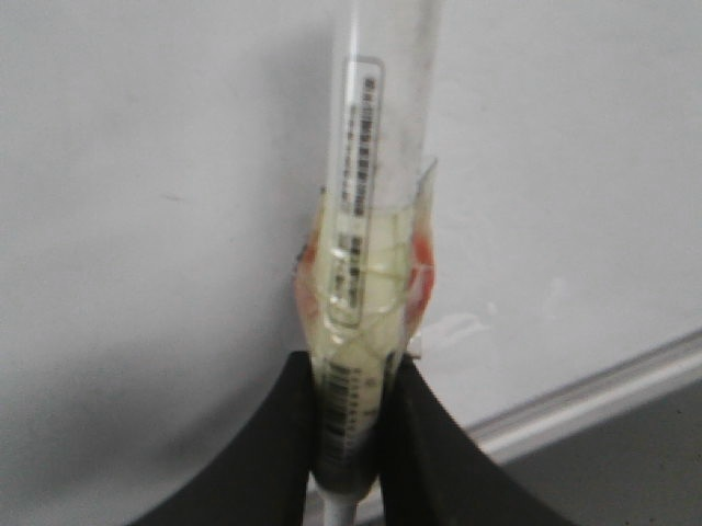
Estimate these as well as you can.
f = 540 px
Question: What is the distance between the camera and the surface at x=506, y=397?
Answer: 0.171 m

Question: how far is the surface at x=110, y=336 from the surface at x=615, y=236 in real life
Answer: 0.135 m

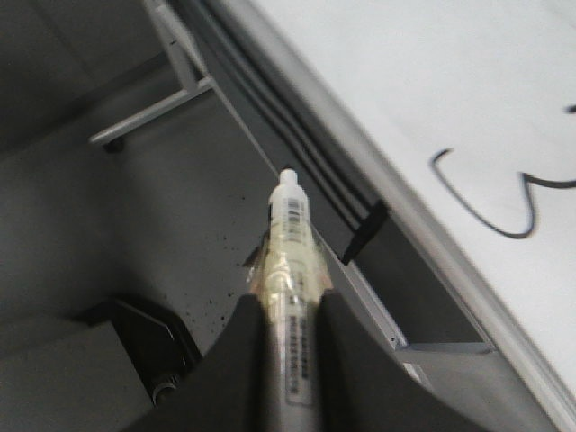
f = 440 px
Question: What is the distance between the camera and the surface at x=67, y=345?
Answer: 0.691 m

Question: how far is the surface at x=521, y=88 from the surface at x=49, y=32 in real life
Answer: 0.948 m

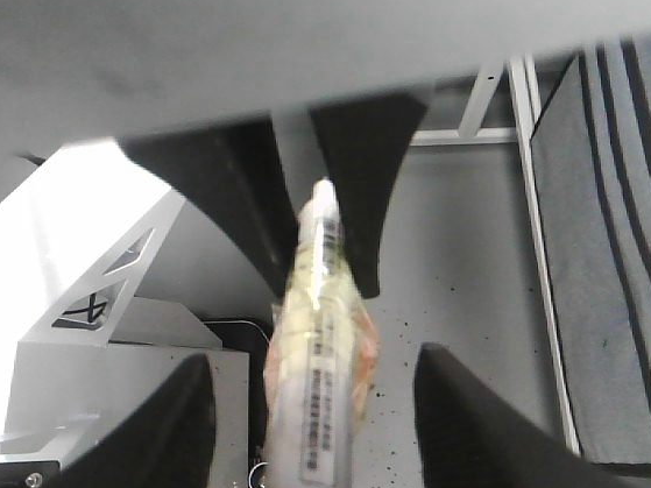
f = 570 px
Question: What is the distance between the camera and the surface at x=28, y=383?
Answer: 0.437 m

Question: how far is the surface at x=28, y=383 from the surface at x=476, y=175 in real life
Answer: 0.961 m

